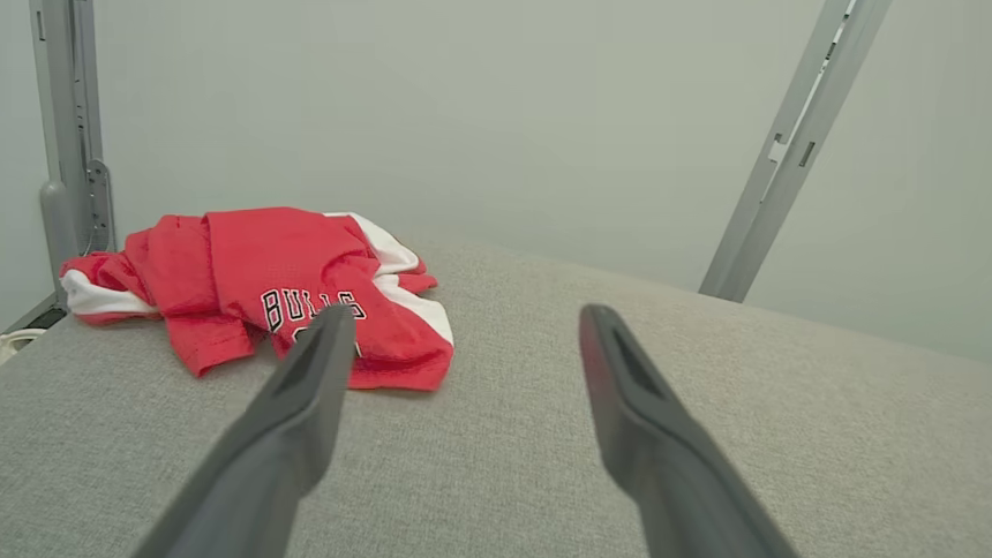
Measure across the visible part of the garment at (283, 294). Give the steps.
Physical span ≈ 24.9 cm
Edge pixels: (61, 276), (442, 307)
Span in pixels = √((442 - 61)² + (307 - 276)²) = 382 px
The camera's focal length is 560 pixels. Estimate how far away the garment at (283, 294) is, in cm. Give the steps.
Distance from the camera = focal length · physical span / span in pixels = 560 · 24.9 / 382 = 36.5 cm
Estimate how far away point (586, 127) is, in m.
0.790
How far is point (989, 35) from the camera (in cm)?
66.5
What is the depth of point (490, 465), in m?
0.297
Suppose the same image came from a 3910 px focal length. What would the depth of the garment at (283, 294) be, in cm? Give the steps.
Distance from the camera = focal length · physical span / span in pixels = 3910 · 24.9 / 382 = 254.9 cm
